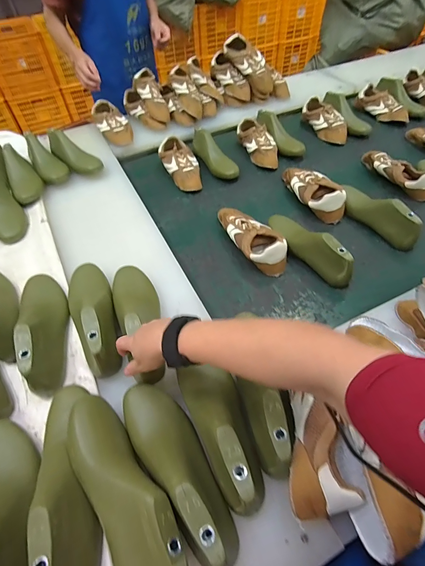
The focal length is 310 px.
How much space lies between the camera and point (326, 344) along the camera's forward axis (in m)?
0.257

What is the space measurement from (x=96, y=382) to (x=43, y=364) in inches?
3.38

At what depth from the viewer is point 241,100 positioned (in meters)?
1.135

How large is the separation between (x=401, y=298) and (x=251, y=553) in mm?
475

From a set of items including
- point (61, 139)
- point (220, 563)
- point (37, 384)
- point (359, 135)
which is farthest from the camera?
point (359, 135)

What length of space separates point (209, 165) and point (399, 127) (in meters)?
0.733

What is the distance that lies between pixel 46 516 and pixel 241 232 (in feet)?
1.942

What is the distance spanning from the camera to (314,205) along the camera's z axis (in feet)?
2.561

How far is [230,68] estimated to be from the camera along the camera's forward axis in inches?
45.00

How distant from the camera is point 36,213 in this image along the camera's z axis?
2.609ft

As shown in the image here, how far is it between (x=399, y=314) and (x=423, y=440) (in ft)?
1.431

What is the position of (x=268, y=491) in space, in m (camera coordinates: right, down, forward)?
(0.075, 0.277, 0.410)

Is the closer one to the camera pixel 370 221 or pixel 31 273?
pixel 31 273

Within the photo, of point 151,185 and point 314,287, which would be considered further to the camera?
point 151,185

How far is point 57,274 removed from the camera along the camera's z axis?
0.657 metres

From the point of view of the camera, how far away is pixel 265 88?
114.0cm

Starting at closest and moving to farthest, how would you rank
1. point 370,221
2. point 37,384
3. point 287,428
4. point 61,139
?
point 287,428
point 37,384
point 370,221
point 61,139

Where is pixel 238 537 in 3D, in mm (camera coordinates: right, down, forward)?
(32, 313, 380)

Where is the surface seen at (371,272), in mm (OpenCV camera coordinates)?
(365, -25, 711)

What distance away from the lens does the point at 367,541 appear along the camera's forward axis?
13.53 inches

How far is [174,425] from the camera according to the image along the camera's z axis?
0.424m

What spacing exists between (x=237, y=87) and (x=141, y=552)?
4.292 feet

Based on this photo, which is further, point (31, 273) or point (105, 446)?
point (31, 273)
